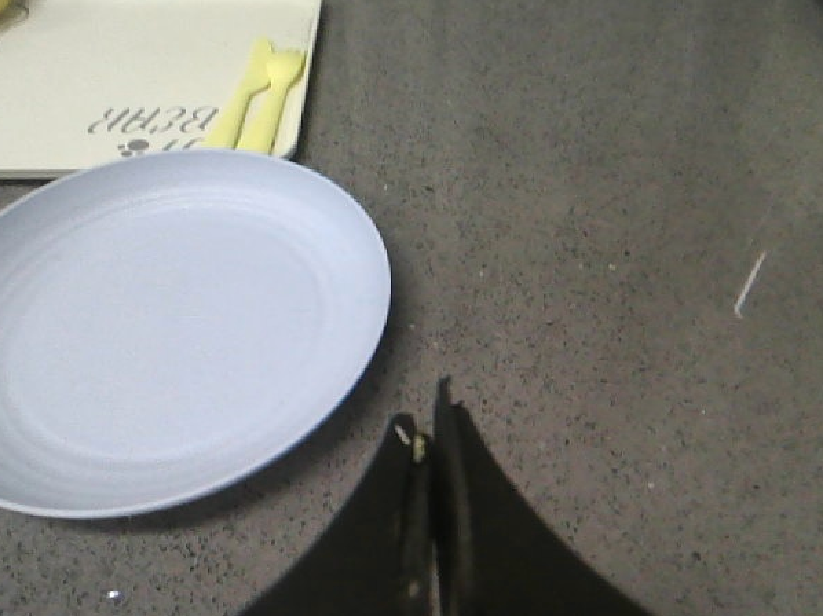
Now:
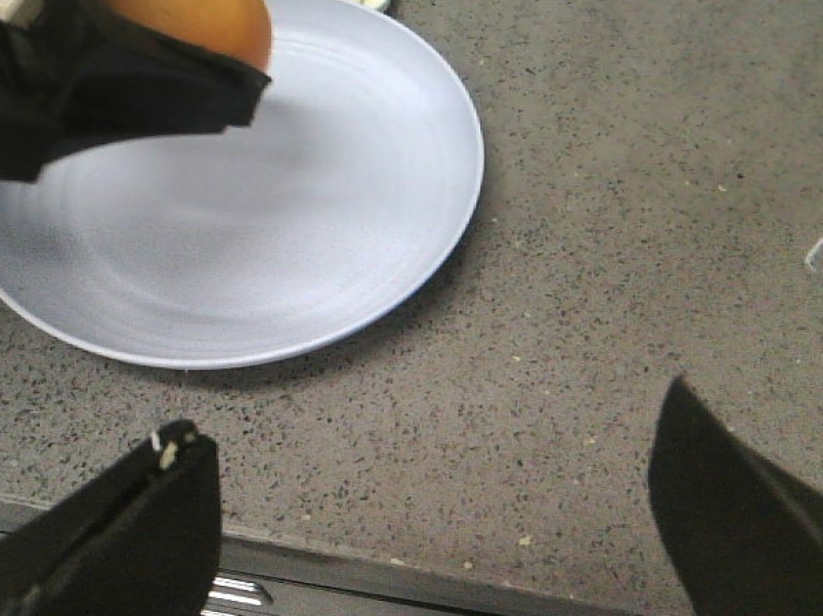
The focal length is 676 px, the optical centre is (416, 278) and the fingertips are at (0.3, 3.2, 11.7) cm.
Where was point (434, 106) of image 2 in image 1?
[343, 233]
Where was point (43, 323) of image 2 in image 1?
out of view
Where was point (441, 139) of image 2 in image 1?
[352, 261]
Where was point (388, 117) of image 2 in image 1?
[304, 249]
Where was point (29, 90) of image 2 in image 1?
out of view
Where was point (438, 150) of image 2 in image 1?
[351, 271]
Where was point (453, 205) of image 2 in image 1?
[368, 319]
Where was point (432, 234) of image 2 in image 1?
[352, 348]
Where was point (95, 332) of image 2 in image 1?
[36, 494]
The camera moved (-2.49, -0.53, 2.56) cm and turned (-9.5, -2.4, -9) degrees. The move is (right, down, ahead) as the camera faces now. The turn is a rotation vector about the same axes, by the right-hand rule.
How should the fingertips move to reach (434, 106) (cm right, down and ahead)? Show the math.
In image 1: (343, 233)
Lens distortion: small
Corrected for the turn = (343, 233) rotated by (9.5, 2.4, 9) degrees = (387, 110)
Disparity in x = 387 - 434 = -47 px
Pixels from centre = 387 - 416 = -29 px
Depth = (focal length × move right - pixels from centre × move ahead) / disparity = (676 × (-2.49) - (-29) × 2.56) / (-47) = (-1683.24 - (-74.24)) / (-47) = -1609 / (-47) = 34.2 cm
Right of the camera = (x - centre x) × depth / focal length = (434 - 416) × 34.2 / 676 = 0.9 cm
Down from the camera = (y - centre y) × depth / focal length = (106 - 278) × 34.2 / 676 = -8.7 cm
Offset = (right, down, depth) - fingertips = (0.9, -8.7, 34.2) - (0.3, 3.2, 11.7) = (0.6, -11.9, 22.5) cm
Between the fingers? no
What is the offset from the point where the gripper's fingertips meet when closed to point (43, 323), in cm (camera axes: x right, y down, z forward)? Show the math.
In image 1: out of view, so can't triangulate
Estimated depth ≈ 25.0 cm
Right of the camera = (x - centre x) × depth / focal length = (43 - 416) × 25.0 / 676 = -13.8 cm
Down from the camera = (y - centre y) × depth / focal length = (323 - 278) × 25.0 / 676 = 1.7 cm
Offset = (right, down, depth) - fingertips = (-13.8, 1.7, 25.0) - (0.3, 3.2, 11.7) = (-14.1, -1.5, 13.3) cm
Between the fingers? no
